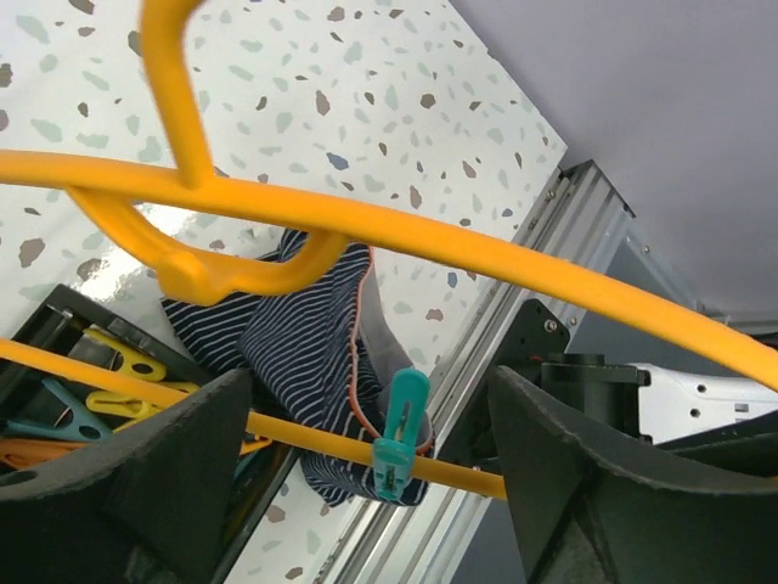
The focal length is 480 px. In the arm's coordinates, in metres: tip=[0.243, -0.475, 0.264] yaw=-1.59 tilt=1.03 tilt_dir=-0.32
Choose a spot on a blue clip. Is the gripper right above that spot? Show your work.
Blue clip: at (393, 450)
Where the gripper would land: (259, 363)
Gap right in the image ≈ 0.004 m
Gap up in the image ≈ -0.023 m
Image right, in the arm's axes = (cos(yaw), sin(yaw)) = (cos(-1.59), sin(-1.59)) = (-0.019, -1.000)
Image up, in the arm's axes = (-sin(yaw), cos(yaw)) = (1.000, -0.019)
Move = gap right * image right + gap up * image up = 0.004 * (-0.019, -1.000) + (-0.023) * (1.000, -0.019) = (-0.023, -0.004) m
New position = tip + move = (0.243, -0.475) + (-0.023, -0.004) = (0.220, -0.479) m
Length of the move = sqrt((-0.023)^2 + (-0.004)^2) = 0.023 m
Lined up (within 0.02 m)? 0.023 >= 0.02, so no
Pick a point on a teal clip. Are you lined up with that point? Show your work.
Teal clip: at (85, 428)
Where the gripper would land: (259, 363)
Gap right in the image ≈ -0.100 m
Gap up in the image ≈ -0.044 m
Image right, in the arm's axes = (cos(yaw), sin(yaw)) = (cos(-1.59), sin(-1.59)) = (-0.019, -1.000)
Image up, in the arm's axes = (-sin(yaw), cos(yaw)) = (1.000, -0.019)
Move = gap right * image right + gap up * image up = -0.100 * (-0.019, -1.000) + (-0.044) * (1.000, -0.019) = (-0.042, 0.101) m
New position = tip + move = (0.243, -0.475) + (-0.042, 0.101) = (0.201, -0.374) m
Length of the move = sqrt((-0.042)^2 + 0.101^2) = 0.109 m
Lined up (within 0.02 m)? 0.109 >= 0.02, so no
